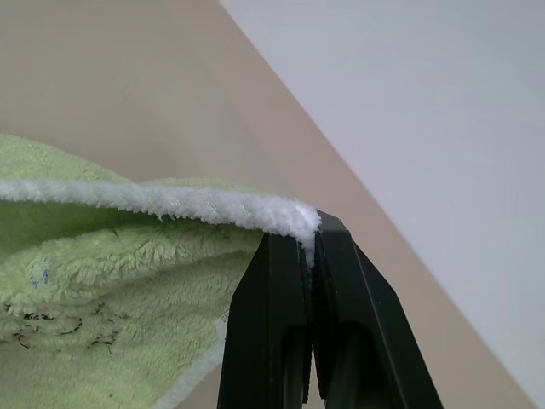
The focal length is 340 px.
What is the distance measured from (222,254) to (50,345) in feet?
0.282

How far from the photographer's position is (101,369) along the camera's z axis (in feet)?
0.435

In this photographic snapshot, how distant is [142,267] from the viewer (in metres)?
0.090

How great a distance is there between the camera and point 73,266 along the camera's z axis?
9.5 cm

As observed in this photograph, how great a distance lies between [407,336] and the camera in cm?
6.2

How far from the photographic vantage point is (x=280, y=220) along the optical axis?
7.6 centimetres

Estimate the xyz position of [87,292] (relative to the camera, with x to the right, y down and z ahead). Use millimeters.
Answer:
(-54, 27, 100)

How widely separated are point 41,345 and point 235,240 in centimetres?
9.9

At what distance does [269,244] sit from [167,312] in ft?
0.214

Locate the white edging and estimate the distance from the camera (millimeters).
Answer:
(308,243), 76 millimeters

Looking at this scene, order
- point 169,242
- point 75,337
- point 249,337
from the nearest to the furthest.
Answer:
point 249,337 → point 169,242 → point 75,337

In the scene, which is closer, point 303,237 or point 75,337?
point 303,237

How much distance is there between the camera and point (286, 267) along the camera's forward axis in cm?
6.8

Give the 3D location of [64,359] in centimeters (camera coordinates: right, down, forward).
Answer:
(-8.1, 6.2, 13.2)

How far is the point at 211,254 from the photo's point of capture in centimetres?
8.9

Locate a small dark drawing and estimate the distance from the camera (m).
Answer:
[50,328], 0.118 m

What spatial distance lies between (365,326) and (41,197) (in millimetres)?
87

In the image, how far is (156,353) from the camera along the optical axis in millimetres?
125

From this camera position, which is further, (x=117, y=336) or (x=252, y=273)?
(x=117, y=336)
